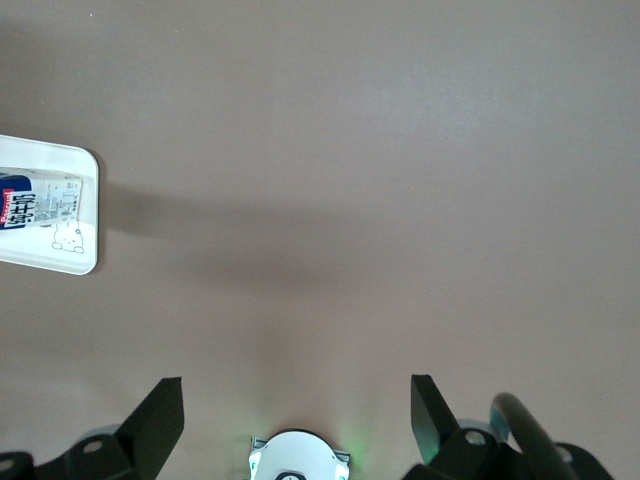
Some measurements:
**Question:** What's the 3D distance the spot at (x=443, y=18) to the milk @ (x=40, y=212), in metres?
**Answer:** roughly 0.64 m

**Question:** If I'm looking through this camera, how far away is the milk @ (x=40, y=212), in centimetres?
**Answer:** roughly 57 cm

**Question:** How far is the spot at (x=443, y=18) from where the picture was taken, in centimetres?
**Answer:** roughly 53 cm

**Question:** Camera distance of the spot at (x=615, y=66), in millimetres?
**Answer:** roughly 523 mm

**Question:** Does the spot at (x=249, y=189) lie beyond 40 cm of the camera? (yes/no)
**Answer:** yes

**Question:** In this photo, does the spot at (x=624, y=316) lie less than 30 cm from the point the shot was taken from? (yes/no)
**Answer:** no

